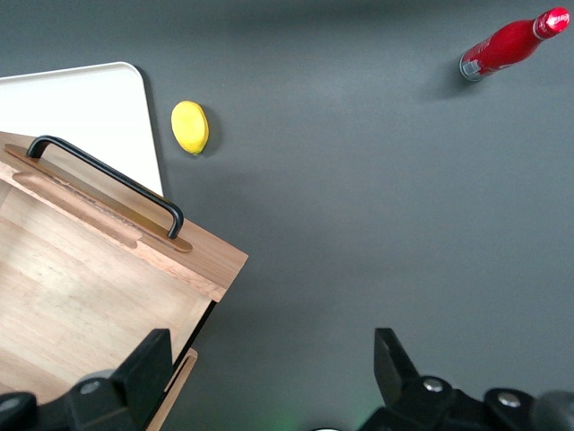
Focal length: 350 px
Input: Which side of the image would the yellow lemon move toward on its way to the black handle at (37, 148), the left or the right?
Output: Left
Input: Is a gripper opening of 9 centimeters wide enough to fit around the yellow lemon?
Output: Yes
Input: Moving the yellow lemon so it sits at the black handle: farther from the camera, or closer to the camera?
Output: Closer
